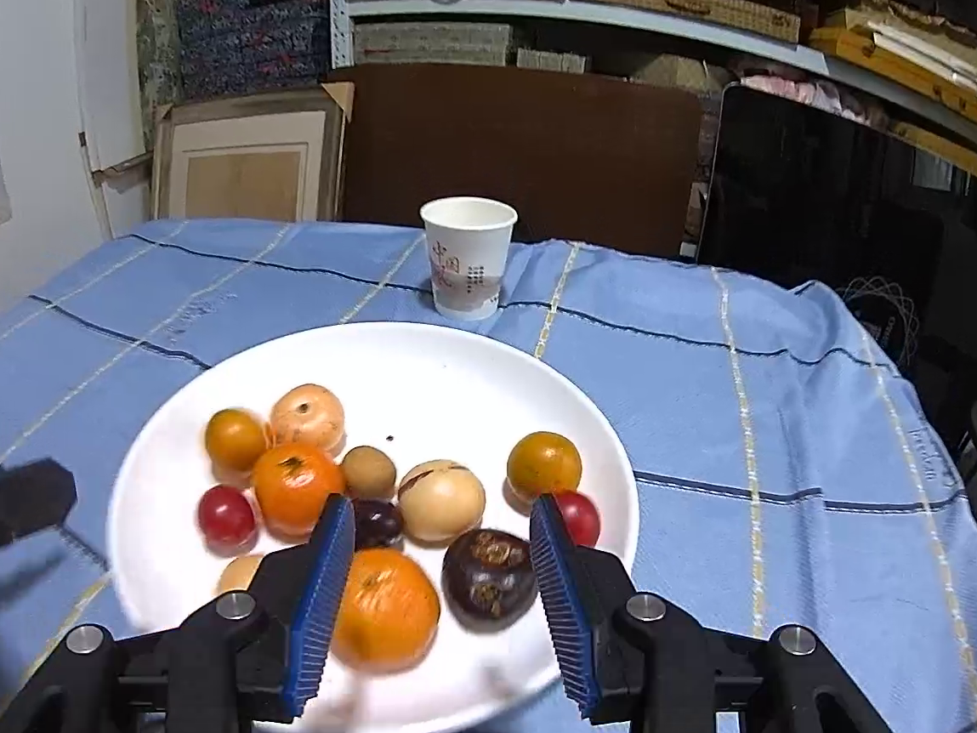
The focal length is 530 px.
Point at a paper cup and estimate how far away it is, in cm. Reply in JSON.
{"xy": [466, 227], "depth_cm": 36.2}
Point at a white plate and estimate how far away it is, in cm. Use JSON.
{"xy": [423, 392], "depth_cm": 32.2}
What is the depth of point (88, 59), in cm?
100.0
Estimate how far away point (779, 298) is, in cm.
45.1
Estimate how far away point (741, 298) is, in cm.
44.9
